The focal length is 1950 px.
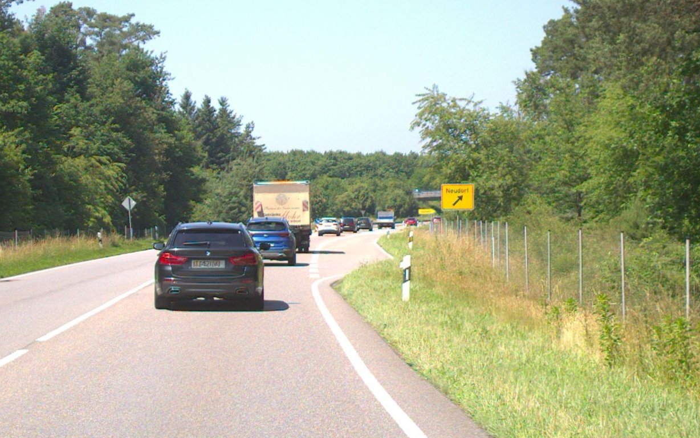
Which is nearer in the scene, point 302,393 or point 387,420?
point 387,420

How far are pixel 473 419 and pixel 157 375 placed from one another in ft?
16.1

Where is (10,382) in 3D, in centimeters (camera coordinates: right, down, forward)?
(-314, 150, 1793)

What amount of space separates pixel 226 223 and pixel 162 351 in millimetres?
9842

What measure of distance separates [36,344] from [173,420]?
355 inches

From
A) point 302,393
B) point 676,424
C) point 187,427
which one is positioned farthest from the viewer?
point 302,393

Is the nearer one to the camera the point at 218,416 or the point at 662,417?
the point at 662,417

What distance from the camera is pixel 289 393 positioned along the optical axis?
17.2 metres

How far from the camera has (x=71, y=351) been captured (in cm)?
2241

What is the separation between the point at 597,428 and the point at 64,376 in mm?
7121

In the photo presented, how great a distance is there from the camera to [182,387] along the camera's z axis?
1773 cm

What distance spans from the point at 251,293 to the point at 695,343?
1565cm

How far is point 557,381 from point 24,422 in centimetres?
534

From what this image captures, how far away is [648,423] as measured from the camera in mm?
13438

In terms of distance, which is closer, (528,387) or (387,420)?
(387,420)

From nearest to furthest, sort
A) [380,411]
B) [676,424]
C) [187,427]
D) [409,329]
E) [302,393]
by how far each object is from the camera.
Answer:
[676,424] → [187,427] → [380,411] → [302,393] → [409,329]

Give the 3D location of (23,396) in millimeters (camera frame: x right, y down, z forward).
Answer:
(-2801, 1508, 16656)

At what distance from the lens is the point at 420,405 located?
16182mm

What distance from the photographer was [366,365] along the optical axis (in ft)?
67.3

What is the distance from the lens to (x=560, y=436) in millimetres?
12945

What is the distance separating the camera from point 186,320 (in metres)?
29.3

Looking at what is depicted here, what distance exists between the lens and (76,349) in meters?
22.5

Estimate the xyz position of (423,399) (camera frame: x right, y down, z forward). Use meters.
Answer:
(0.63, 1.53, 16.66)
